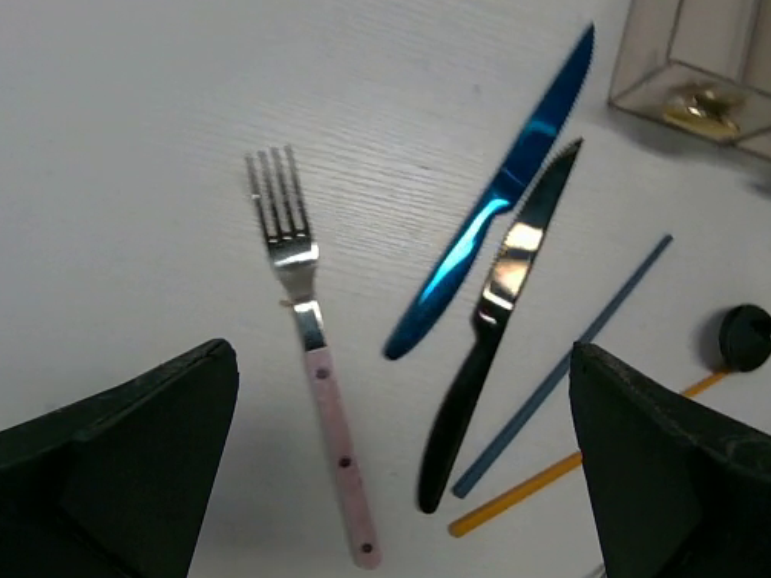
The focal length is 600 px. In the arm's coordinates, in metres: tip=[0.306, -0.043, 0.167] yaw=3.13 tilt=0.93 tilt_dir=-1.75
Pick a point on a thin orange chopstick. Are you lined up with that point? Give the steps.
Thin orange chopstick: at (497, 506)
Going straight down, the gripper lands at: (345, 327)
Offset right in the picture ≈ 0.081 m
Offset up in the picture ≈ -0.097 m
Picture right, in the arm's axes = (cos(yaw), sin(yaw)) = (cos(3.13), sin(3.13)) = (-1.000, 0.012)
Picture up, in the arm's axes = (-sin(yaw), cos(yaw)) = (-0.012, -1.000)
Move = offset right × picture right + offset up × picture up = 0.081 × (-1.000, 0.012) + (-0.097) × (-0.012, -1.000) = (-0.080, 0.098) m
Goal = tip + move = (0.306, -0.043) + (-0.080, 0.098) = (0.226, 0.055) m
Length of the move = √((-0.080)² + 0.098²) = 0.127 m
Lined up (within 0.02 m)? 0.127 ≥ 0.02, so no
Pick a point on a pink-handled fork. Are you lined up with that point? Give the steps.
Pink-handled fork: at (275, 187)
Going straight down, the gripper lands at: (345, 327)
Offset right in the picture ≈ -0.036 m
Offset up in the picture ≈ 0.071 m
Picture right, in the arm's axes = (cos(yaw), sin(yaw)) = (cos(3.13), sin(3.13)) = (-1.000, 0.012)
Picture up, in the arm's axes = (-sin(yaw), cos(yaw)) = (-0.012, -1.000)
Move = offset right × picture right + offset up × picture up = -0.036 × (-1.000, 0.012) + 0.071 × (-0.012, -1.000) = (0.035, -0.071) m
Goal = tip + move = (0.306, -0.043) + (0.035, -0.071) = (0.341, -0.114) m
Length of the move = √(0.035² + (-0.071)²) = 0.079 m
Lined up (within 0.02 m)? 0.079 ≥ 0.02, so no
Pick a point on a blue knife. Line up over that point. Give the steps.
Blue knife: at (537, 135)
Going straight down, the gripper lands at: (345, 327)
Offset right in the picture ≈ 0.104 m
Offset up in the picture ≈ 0.104 m
Picture right, in the arm's axes = (cos(yaw), sin(yaw)) = (cos(3.13), sin(3.13)) = (-1.000, 0.012)
Picture up, in the arm's axes = (-sin(yaw), cos(yaw)) = (-0.012, -1.000)
Move = offset right × picture right + offset up × picture up = 0.104 × (-1.000, 0.012) + 0.104 × (-0.012, -1.000) = (-0.105, -0.103) m
Goal = tip + move = (0.306, -0.043) + (-0.105, -0.103) = (0.201, -0.146) m
Length of the move = √((-0.105)² + (-0.103)²) = 0.147 m
Lined up to begin with (within 0.02 m)? 0.147 ≥ 0.02, so no
